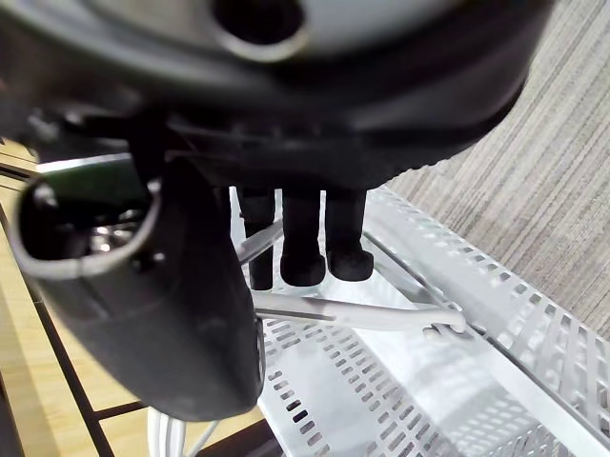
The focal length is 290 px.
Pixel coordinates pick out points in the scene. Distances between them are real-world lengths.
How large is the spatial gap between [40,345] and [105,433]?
18.9 cm

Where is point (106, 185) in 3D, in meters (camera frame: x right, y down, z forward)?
(-0.040, -0.010, 0.056)

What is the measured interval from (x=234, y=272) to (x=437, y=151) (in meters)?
0.06

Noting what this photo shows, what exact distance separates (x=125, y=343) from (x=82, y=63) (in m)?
0.06

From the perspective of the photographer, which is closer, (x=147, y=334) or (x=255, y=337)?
(x=147, y=334)

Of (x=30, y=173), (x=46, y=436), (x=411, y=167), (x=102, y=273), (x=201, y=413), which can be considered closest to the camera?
(x=102, y=273)

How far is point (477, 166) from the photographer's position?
2.007ft

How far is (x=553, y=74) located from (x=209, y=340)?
2.412 ft

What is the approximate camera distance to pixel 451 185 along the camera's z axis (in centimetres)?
64.6

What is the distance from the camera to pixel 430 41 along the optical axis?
0.05m

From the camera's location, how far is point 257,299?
0.11 meters

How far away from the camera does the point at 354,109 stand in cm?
5.4

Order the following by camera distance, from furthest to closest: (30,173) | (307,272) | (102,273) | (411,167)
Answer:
(30,173)
(307,272)
(411,167)
(102,273)

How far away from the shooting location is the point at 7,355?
0.41 meters

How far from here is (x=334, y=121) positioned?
0.182ft

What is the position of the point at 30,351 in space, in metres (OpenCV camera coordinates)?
(-0.437, 0.183, 0.443)

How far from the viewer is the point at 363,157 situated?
2.54 inches

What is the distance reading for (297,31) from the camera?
0.145 ft

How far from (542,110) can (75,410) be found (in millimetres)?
928

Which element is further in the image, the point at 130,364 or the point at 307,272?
the point at 307,272

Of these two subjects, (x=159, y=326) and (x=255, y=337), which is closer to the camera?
(x=159, y=326)

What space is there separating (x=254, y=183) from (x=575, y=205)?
667 millimetres

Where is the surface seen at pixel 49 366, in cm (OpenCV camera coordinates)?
(-40.6, 20.4, 44.2)
